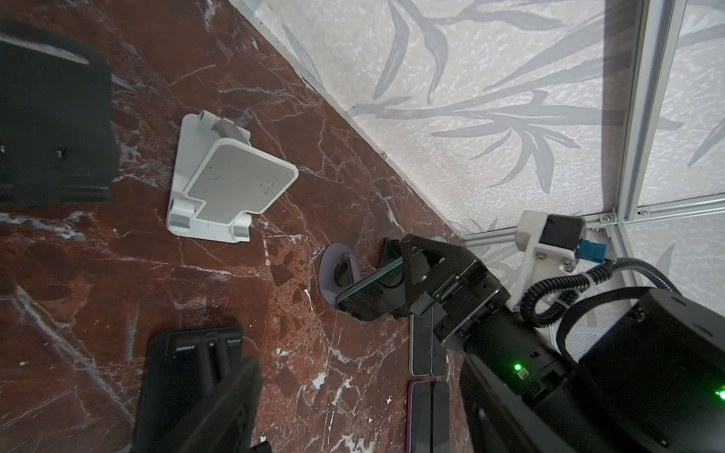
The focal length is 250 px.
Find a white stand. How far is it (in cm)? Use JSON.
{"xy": [230, 180], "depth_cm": 19.5}
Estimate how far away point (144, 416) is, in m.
0.181
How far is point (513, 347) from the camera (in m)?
0.187
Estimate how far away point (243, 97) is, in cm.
29.3
